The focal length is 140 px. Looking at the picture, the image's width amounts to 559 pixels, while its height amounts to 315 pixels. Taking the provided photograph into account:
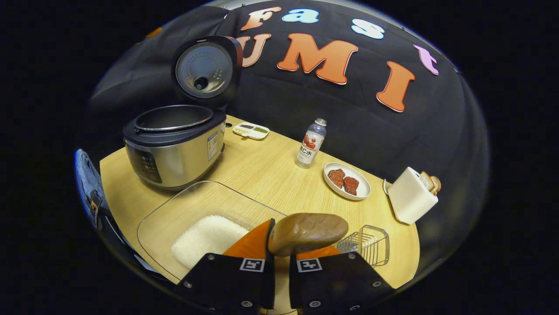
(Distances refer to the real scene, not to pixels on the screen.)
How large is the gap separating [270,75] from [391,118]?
665 mm

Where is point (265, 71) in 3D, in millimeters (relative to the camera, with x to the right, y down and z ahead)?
(-83, -546, 618)

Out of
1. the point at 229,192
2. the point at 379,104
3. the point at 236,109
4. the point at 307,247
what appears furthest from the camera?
the point at 236,109

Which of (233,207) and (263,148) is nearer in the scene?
(233,207)

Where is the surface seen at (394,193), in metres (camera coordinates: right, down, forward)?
(0.448, 0.149, 0.407)

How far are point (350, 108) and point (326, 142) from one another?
238 millimetres

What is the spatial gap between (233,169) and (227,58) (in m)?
0.326

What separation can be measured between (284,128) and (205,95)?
517 millimetres

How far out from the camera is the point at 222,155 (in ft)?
1.413

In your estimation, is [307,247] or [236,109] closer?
[307,247]

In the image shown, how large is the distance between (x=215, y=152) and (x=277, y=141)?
1.218 ft

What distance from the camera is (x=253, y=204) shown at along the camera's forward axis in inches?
11.08

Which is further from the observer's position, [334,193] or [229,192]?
[334,193]

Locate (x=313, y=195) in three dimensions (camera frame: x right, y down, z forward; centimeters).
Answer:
(8.8, 11.1, 36.7)

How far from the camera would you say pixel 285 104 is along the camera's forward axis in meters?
0.685

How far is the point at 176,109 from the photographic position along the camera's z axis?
273mm

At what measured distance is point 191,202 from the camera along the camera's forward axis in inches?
8.96

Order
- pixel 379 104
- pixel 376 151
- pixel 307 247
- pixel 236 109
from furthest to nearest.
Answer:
pixel 236 109
pixel 376 151
pixel 379 104
pixel 307 247

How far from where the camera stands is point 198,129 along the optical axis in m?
0.215

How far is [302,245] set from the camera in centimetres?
6.8

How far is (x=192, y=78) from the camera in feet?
0.828

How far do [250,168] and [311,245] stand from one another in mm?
361

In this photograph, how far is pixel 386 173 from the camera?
0.613m
